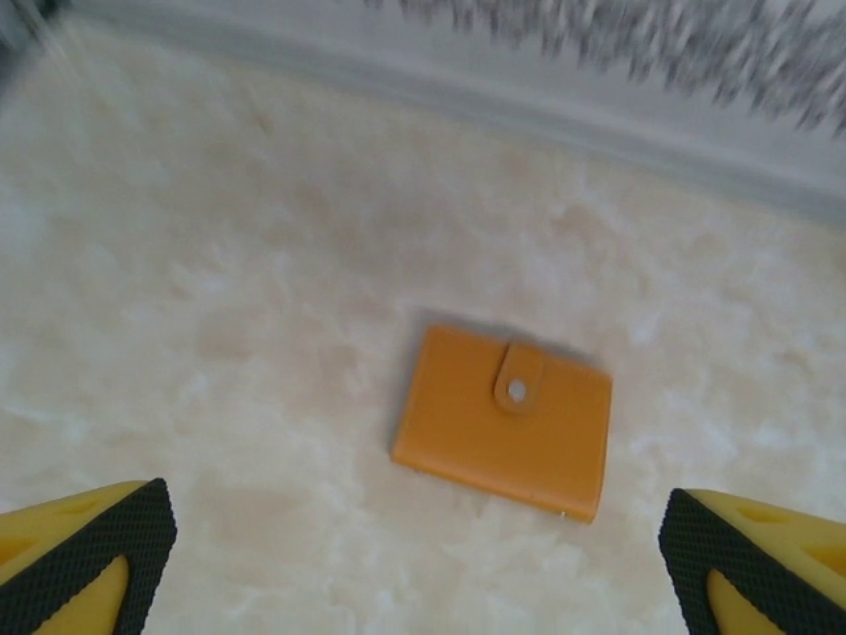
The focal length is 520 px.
distance from camera to the holder at (504, 420) (inches)? Answer in JSON.
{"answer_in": 10.3}
Is the gripper to the left of the holder at (504, 420) in the image? Answer in JSON.
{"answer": true}
